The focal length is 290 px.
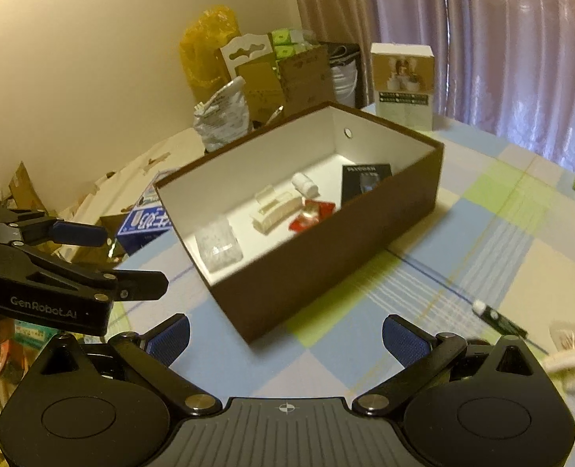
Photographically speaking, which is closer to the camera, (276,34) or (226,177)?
(226,177)

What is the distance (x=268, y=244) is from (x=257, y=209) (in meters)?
0.061

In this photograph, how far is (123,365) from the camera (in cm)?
6.9

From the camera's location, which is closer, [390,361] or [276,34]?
[390,361]

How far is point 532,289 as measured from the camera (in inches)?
10.46

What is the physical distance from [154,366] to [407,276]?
1.036 ft

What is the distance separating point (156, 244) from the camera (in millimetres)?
457

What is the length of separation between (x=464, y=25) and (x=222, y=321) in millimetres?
1458

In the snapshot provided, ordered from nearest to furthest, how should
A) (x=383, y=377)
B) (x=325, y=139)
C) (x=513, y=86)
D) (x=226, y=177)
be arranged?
(x=383, y=377)
(x=226, y=177)
(x=325, y=139)
(x=513, y=86)

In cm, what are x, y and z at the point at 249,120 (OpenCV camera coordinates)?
(-15.7, -47.2, 116.1)

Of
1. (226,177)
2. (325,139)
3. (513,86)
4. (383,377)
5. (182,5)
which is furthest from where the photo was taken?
(182,5)

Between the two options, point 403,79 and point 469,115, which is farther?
point 469,115

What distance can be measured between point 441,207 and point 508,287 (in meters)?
0.159

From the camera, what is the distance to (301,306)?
0.322m

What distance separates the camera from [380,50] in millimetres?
476

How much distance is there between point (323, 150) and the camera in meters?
0.532

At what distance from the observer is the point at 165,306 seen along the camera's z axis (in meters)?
0.364

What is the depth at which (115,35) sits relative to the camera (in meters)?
0.996

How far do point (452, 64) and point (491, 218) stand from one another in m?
1.140

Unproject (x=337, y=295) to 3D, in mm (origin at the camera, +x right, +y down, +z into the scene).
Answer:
(57, 71, 330)

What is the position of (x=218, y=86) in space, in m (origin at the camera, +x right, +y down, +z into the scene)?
(-0.353, -0.759, 1.353)

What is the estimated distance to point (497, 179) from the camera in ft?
1.358

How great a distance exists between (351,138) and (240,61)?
43.29 inches
